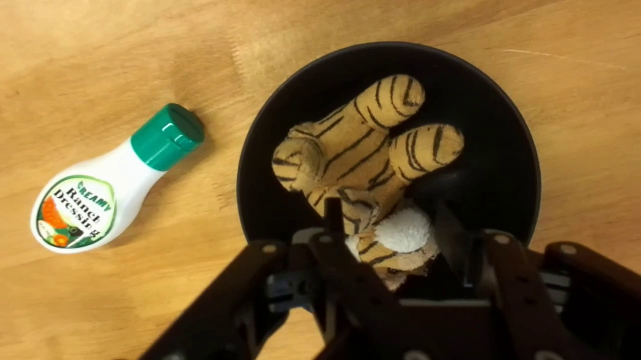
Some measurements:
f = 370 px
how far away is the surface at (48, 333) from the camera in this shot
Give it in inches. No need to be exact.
Maybe 14 in.
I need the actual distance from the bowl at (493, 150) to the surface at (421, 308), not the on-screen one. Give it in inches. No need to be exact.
Roughly 6 in in a straight line.
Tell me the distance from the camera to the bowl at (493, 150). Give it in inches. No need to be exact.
9 in, roughly.
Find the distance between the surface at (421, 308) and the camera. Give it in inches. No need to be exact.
Maybe 4 in.
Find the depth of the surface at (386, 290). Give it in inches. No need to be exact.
The camera is 4 in from the surface at (386, 290).
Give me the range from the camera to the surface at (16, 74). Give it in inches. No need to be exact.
About 12 in from the camera.
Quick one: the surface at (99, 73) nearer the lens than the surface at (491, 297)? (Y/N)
N
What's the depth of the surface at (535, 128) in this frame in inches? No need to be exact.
About 10 in.
